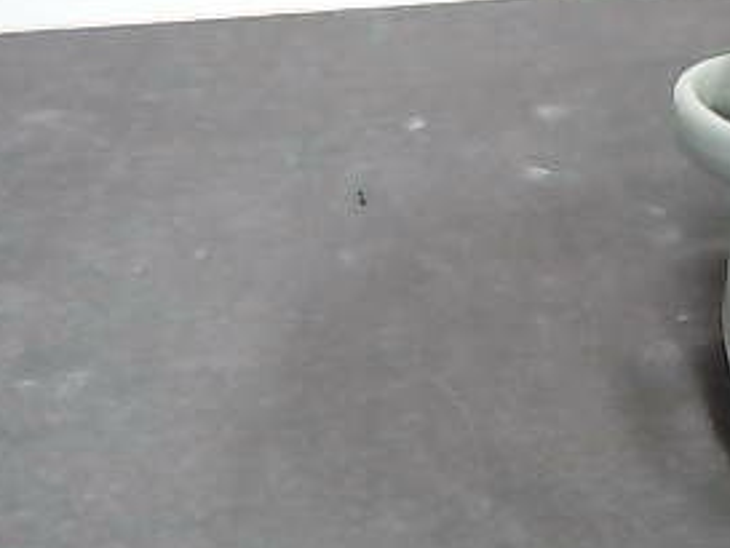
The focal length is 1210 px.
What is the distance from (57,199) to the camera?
54.5 cm

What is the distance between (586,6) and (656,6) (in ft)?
0.14

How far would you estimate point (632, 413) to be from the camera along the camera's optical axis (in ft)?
1.18

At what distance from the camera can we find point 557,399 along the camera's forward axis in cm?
37.0

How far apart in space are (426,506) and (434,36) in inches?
16.77

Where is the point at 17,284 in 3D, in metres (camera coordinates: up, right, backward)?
(-0.005, -0.130, -0.473)

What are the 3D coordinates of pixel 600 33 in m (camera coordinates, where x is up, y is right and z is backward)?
(0.135, 0.132, -0.686)

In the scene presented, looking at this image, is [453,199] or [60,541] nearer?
[60,541]

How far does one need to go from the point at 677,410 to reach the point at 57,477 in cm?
18.5

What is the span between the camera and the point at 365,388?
0.39 m

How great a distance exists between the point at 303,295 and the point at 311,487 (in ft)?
0.38

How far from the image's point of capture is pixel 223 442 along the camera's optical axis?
367 mm

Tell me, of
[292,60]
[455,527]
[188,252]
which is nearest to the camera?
[455,527]

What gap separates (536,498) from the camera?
0.33 metres

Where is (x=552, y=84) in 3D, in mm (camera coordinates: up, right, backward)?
(97, 95, -621)

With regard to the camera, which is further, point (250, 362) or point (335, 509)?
point (250, 362)

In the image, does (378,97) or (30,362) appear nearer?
(30,362)

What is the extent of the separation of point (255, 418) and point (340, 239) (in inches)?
4.89

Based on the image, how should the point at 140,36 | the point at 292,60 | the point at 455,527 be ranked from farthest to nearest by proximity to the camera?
the point at 140,36 > the point at 292,60 > the point at 455,527

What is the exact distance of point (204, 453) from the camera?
364 millimetres

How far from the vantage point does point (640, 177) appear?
0.51m

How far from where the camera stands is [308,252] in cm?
47.7

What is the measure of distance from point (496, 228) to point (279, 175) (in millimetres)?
116
